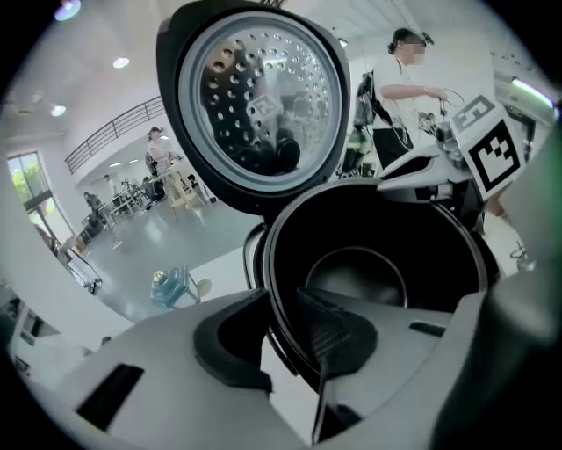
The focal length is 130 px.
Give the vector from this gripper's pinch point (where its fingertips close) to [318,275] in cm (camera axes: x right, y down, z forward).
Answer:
(4.0, 1.5, 5.5)

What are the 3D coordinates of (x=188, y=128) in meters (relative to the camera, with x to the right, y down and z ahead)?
(-0.081, -0.082, 0.086)

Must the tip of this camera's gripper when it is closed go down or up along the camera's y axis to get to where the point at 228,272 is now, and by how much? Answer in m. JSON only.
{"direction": "down", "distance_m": 0.089}

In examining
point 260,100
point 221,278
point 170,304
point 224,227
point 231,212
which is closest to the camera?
point 260,100

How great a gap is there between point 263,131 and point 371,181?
150 mm

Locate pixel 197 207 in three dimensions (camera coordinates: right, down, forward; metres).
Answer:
(-1.448, -0.272, 2.038)

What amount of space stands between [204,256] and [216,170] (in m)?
1.340

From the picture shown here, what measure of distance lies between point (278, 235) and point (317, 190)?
7.0cm

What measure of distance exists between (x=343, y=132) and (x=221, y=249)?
4.360 feet

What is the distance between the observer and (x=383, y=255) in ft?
0.535

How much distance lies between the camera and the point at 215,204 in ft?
6.613

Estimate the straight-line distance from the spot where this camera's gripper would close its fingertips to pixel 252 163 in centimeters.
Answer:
14.1

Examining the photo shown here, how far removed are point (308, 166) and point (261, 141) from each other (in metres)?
0.093

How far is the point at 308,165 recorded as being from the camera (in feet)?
0.672

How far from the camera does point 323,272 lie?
6.55 inches

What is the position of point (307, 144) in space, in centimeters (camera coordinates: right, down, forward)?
(4.0, -12.2, 18.5)

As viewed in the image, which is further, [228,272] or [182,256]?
[182,256]

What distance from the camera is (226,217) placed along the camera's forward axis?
5.480ft

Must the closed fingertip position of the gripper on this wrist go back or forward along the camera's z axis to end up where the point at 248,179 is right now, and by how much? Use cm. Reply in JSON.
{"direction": "forward", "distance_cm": 4.5}

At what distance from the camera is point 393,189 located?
13.8cm

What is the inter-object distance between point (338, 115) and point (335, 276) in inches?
10.06

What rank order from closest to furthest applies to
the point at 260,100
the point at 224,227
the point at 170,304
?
the point at 260,100
the point at 170,304
the point at 224,227

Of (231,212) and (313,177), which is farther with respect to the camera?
(231,212)

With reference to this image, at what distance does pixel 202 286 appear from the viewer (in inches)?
12.82

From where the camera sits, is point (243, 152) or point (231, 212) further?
point (231, 212)

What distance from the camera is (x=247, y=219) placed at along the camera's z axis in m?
1.587

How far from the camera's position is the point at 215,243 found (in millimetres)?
1322
